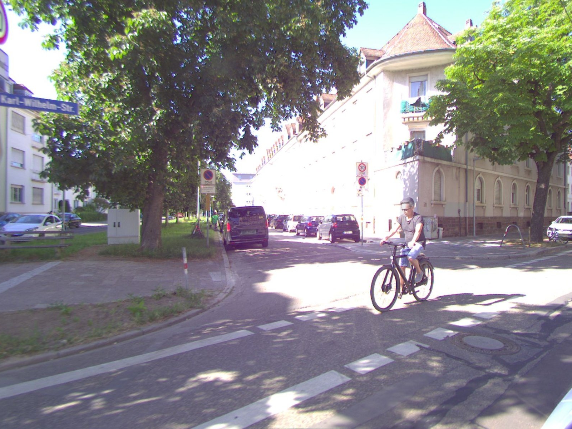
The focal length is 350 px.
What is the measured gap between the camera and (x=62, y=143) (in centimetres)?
958

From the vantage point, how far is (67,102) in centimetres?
434

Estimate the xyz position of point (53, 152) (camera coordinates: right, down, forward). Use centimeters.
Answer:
(-637, -163, 999)

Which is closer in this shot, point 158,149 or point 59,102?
point 59,102

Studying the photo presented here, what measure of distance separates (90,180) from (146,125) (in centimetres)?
250

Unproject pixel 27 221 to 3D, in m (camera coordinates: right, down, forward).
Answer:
(-14.19, 0.38, 20.10)

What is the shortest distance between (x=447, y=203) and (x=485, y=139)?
539 centimetres

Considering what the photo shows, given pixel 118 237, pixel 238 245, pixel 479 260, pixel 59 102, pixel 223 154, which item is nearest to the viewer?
pixel 59 102

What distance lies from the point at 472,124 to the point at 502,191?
13.4 meters

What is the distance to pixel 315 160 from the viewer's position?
1444 inches

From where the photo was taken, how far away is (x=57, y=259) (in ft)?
34.1

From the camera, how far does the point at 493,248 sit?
1398 cm

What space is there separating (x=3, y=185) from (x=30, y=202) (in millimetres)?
4856

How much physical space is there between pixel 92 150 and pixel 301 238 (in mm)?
13258

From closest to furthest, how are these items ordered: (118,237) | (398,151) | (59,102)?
(59,102) < (118,237) < (398,151)

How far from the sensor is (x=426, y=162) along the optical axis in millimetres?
18013

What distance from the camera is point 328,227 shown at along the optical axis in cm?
1922

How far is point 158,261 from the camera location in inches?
420

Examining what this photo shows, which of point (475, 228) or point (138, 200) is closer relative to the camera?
point (138, 200)

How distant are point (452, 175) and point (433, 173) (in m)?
1.96

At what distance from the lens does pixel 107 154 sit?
34.5ft

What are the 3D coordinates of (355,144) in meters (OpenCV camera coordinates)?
(5.23, -5.06, 26.26)

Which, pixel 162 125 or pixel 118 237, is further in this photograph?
pixel 118 237
